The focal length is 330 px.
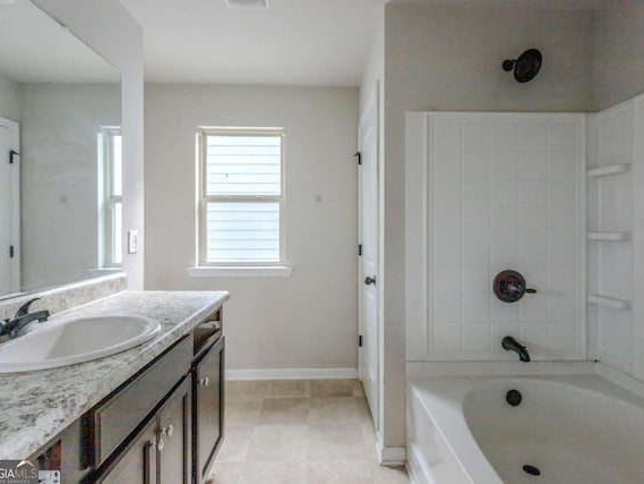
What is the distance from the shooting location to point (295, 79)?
258 cm

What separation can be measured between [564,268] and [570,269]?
4 centimetres

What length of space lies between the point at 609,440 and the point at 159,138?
11.0ft

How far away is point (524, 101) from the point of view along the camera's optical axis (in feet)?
5.78

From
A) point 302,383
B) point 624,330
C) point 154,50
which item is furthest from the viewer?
point 302,383

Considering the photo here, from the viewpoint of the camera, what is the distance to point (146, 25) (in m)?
1.94

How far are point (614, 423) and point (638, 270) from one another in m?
0.71

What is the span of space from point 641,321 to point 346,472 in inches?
62.8

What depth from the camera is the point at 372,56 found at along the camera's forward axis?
2.06 metres

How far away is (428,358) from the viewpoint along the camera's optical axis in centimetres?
174

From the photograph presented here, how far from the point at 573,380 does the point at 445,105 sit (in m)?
1.57

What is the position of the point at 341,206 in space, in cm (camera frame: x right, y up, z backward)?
(16, 29, -270)

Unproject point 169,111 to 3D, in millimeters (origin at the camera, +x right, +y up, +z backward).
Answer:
(-1227, 1046, -2672)

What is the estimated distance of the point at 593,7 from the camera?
1726 millimetres

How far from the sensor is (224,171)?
9.12ft

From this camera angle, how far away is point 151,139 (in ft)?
8.74

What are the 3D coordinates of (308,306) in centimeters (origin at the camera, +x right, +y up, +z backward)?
(-11, -53, -271)

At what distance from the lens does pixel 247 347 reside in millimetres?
2710

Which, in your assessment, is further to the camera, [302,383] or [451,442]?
[302,383]

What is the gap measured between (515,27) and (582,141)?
708 mm

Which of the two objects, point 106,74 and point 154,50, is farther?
point 154,50

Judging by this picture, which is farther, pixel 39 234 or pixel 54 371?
pixel 39 234

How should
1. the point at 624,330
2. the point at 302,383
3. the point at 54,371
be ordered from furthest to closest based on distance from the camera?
the point at 302,383 > the point at 624,330 > the point at 54,371
